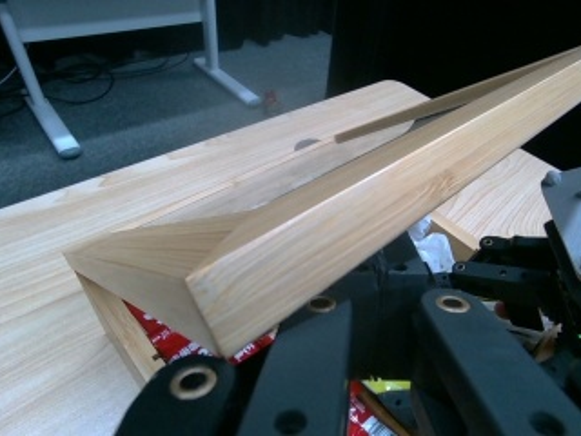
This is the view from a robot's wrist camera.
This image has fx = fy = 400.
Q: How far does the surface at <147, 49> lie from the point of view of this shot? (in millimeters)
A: Maybe 2037 millimeters.
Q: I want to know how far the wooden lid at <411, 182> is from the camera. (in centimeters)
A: I'd estimate 8.2 centimeters.
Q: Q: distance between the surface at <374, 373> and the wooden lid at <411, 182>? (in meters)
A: Close to 0.041 meters.
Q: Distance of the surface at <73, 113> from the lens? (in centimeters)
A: That's 163.4 centimeters.
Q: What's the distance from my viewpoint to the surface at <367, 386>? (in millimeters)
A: Its depth is about 194 millimeters.
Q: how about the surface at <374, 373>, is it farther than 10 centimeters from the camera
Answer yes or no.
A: No.
